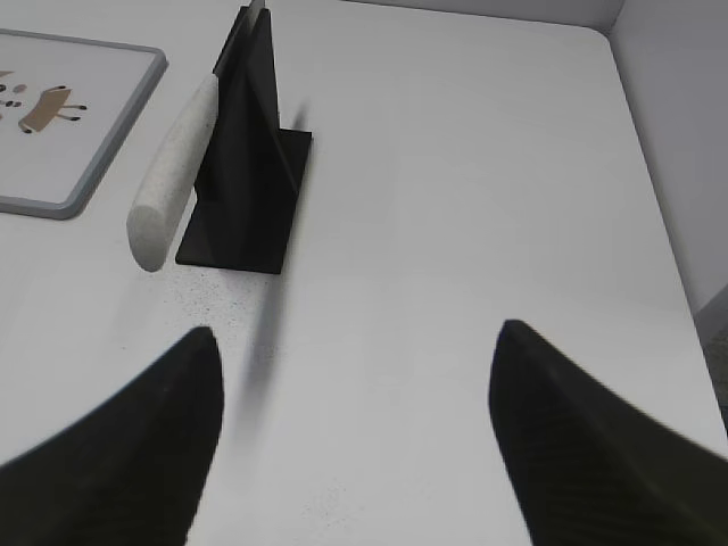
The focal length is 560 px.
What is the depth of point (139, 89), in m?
0.519
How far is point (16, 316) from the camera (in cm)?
37.9
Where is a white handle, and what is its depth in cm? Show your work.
Position in the image: (165, 190)
Edges: (152, 161), (194, 178)
Size in the image = √((194 − 152)² + (178 − 161)²) = 45 px
True size ≈ 2.1 cm
Depth = focal length × true size ÷ size in the image = 560 × 2.1 ÷ 45 = 26.1 cm
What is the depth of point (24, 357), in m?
0.362
